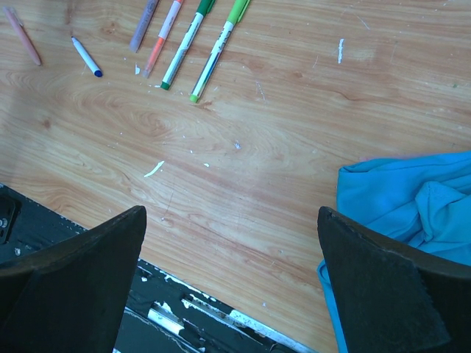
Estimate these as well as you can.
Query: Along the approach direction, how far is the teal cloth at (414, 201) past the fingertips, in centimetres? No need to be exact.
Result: Approx. 5 centimetres
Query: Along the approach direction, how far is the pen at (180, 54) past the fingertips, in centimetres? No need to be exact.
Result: Approx. 25 centimetres
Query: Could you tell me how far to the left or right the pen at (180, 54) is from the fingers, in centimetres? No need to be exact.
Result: Left 6 centimetres
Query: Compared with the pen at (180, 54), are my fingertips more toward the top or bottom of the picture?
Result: Bottom
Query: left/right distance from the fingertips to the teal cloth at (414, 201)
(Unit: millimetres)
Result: Right 157 millimetres
